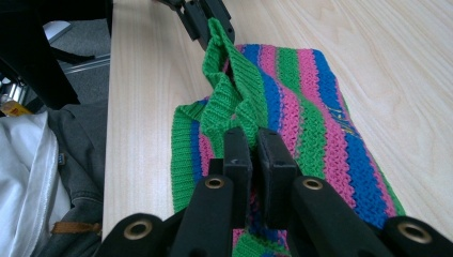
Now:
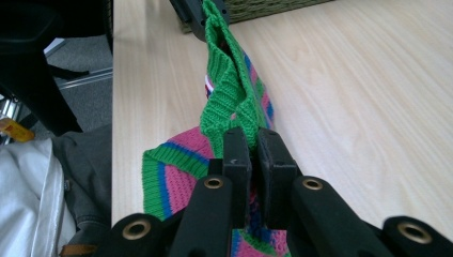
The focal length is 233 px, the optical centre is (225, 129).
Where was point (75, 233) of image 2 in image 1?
[69, 210]
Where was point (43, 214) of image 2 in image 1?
[32, 187]
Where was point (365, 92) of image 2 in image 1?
[405, 52]
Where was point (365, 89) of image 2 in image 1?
[405, 48]
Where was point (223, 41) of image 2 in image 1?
moved
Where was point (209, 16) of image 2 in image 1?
moved
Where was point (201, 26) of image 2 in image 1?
moved
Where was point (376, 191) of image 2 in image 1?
[423, 162]
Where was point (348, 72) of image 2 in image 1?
[383, 30]
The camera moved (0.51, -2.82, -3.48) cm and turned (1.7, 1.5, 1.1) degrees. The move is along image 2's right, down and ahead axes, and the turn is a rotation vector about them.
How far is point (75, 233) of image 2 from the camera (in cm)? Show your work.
In image 1: (69, 210)
Lens distortion: small
With the camera's turn undone = (69, 210) rotated by (-1.7, -1.5, -1.1) degrees = (60, 223)
Disparity in x = 60 - 75 = -15 px
Pixels from centre = 60 - 225 = -165 px
Depth = (focal length * move right - pixels from centre * move ahead) / disparity = (233 * 0.51 - (-165) * (-3.48)) / (-15) = (118.83 - 574.2) / (-15) = -455.37 / (-15) = 30.4 cm
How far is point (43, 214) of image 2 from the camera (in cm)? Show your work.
In image 1: (32, 187)
Lens distortion: small
With the camera's turn undone = (32, 187) rotated by (-1.7, -1.5, -1.1) degrees = (21, 200)
Disparity in x = 21 - 43 = -22 px
Pixels from centre = 21 - 225 = -204 px
Depth = (focal length * move right - pixels from centre * move ahead) / disparity = (233 * 0.51 - (-204) * (-3.48)) / (-22) = (118.83 - 709.92) / (-22) = -591.09 / (-22) = 26.9 cm
